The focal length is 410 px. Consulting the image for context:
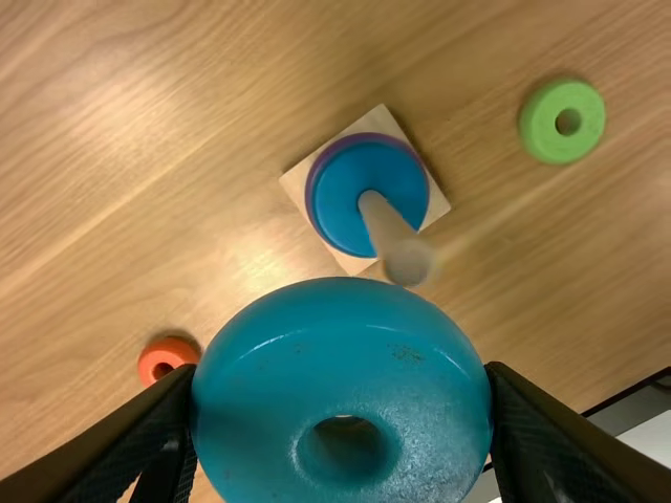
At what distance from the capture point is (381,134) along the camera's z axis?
24.7 centimetres

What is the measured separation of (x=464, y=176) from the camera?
11.32 inches

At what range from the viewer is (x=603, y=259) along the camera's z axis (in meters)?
0.30

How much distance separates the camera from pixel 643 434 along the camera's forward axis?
0.35 metres

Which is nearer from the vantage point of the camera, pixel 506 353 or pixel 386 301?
pixel 386 301

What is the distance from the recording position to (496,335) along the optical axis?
12.57 inches

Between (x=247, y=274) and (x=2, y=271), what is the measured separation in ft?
0.59

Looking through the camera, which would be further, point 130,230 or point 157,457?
point 130,230

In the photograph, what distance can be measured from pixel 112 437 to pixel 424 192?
0.655ft

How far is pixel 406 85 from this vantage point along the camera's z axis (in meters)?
0.27

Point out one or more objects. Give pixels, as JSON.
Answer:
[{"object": "peg", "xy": [390, 232]}, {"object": "light blue ring", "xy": [261, 392]}]

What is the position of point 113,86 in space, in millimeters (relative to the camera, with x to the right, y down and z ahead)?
(-149, -108, 268)

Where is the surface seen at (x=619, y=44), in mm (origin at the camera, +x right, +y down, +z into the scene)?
(184, -135, 267)

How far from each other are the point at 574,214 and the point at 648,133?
72 millimetres

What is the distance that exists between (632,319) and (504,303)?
0.10 m

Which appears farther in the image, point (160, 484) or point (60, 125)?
point (60, 125)

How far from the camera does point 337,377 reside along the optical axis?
2.76 inches

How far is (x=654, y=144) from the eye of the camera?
0.28m
